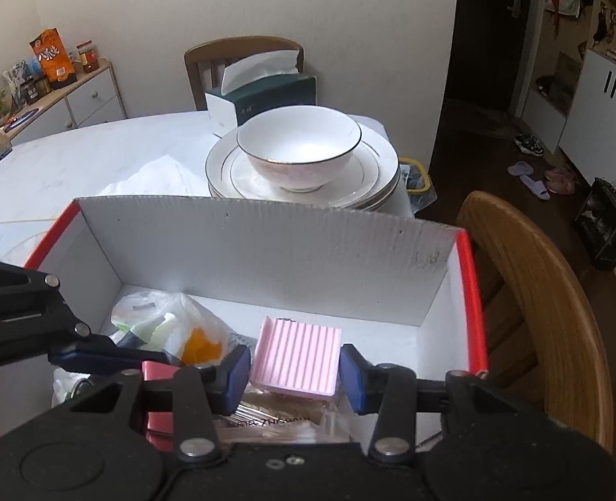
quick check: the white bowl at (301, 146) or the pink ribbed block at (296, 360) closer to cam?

The pink ribbed block.

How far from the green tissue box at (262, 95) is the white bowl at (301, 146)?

14.9 centimeters.

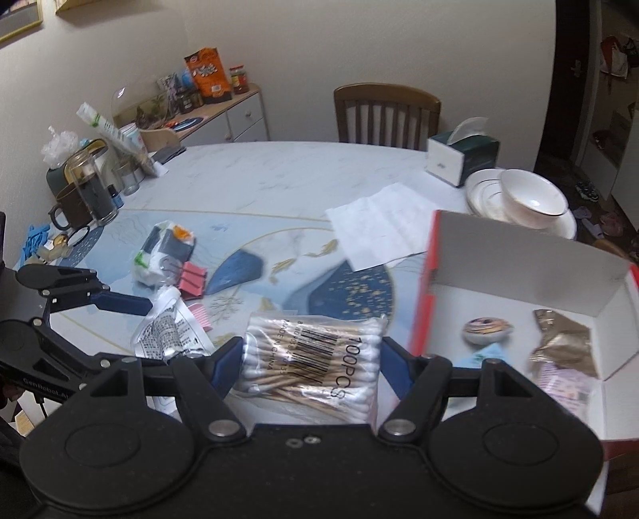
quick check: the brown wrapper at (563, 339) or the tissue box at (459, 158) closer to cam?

The brown wrapper.

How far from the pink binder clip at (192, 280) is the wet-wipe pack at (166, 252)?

6.3 centimeters.

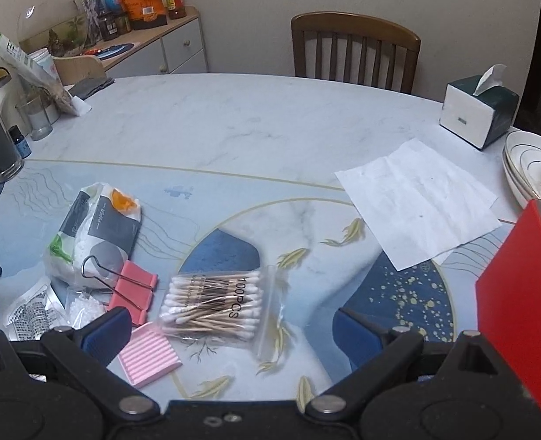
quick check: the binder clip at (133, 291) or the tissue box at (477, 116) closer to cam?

The binder clip.

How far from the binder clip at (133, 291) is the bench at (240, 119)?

31.2 centimeters.

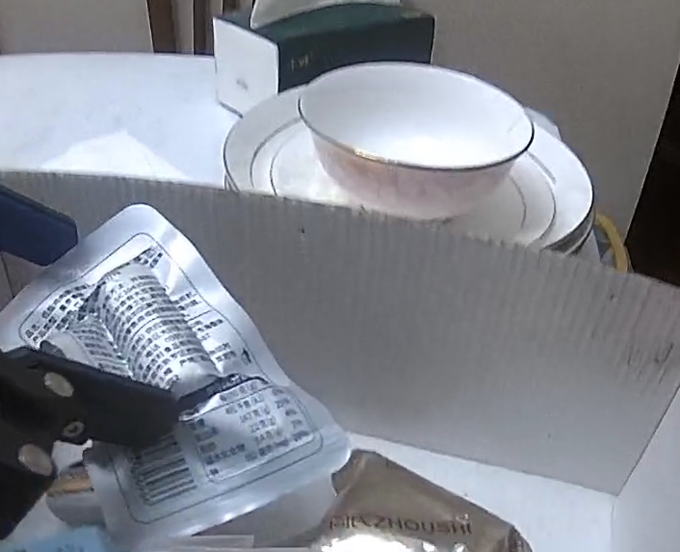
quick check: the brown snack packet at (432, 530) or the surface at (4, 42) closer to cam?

The brown snack packet at (432, 530).

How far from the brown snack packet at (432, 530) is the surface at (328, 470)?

4.9 centimeters.

